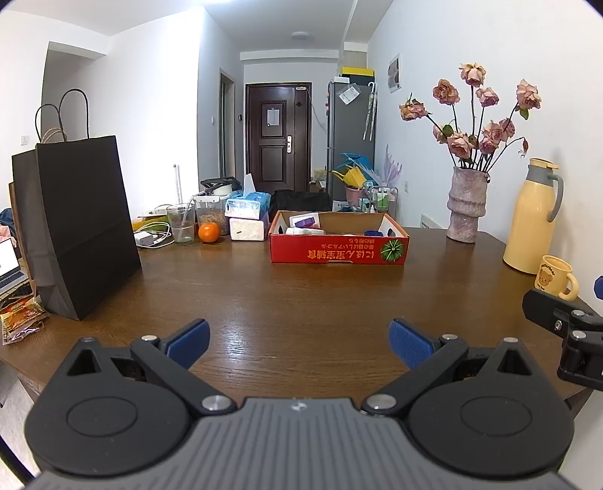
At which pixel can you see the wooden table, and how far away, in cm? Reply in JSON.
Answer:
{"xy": [301, 301], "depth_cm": 50.0}

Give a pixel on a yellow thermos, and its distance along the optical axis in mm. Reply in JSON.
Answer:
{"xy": [531, 218], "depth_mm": 553}

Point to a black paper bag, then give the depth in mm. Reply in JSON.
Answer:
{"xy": [81, 226], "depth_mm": 409}

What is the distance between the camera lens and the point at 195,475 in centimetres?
3.5

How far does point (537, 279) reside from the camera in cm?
50.8

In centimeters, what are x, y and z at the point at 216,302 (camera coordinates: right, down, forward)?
(-15.3, 9.3, 49.0)

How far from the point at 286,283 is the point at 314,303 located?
9.1 cm

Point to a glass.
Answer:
(181, 223)

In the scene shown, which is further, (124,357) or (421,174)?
(421,174)

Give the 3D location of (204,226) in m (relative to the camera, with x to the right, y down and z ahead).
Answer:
(-0.270, -0.070, 0.760)

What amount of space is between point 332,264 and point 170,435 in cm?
61.6

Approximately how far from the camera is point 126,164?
2.745 m

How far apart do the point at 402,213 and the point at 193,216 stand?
1848 mm

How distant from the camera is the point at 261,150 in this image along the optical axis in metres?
4.771

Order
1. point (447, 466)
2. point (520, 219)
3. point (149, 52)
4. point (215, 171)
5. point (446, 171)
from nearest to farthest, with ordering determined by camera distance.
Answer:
point (447, 466) < point (520, 219) < point (446, 171) < point (149, 52) < point (215, 171)

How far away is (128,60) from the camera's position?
7.459ft

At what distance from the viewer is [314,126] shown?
458.8 centimetres

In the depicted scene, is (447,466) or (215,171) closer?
(447,466)

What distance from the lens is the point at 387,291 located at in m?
0.535

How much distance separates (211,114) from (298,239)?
3.124 meters

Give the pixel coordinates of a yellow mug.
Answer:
(557, 272)

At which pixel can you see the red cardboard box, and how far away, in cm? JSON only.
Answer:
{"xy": [338, 253], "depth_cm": 64.1}

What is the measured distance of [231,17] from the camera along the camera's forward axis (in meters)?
2.508
